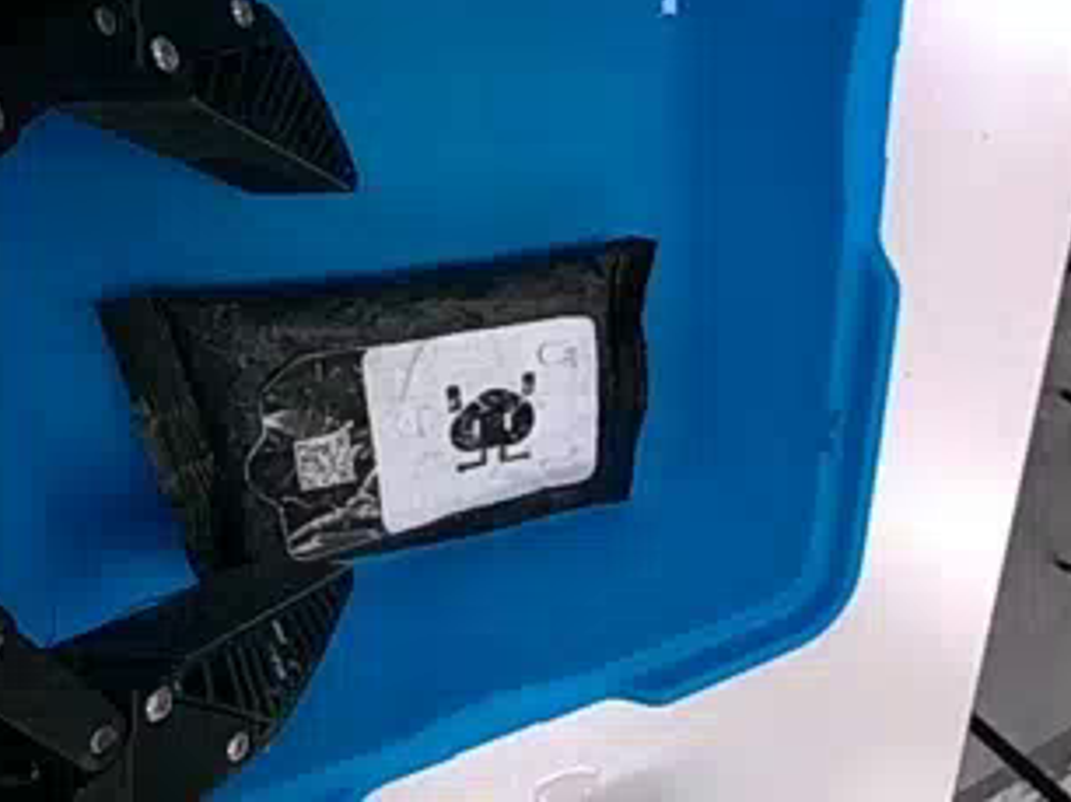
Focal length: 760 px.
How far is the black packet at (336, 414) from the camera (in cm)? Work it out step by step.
True size ≈ 13.8 cm
Edges: (142, 437), (646, 380)
Apparent size = √((646 − 142)² + (437 − 380)²) = 507 px
Depth = focal length × true size / apparent size = 760 × 13.8 / 507 = 20.7 cm
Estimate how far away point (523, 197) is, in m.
0.226
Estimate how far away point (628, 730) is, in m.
0.335
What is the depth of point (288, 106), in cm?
14.5
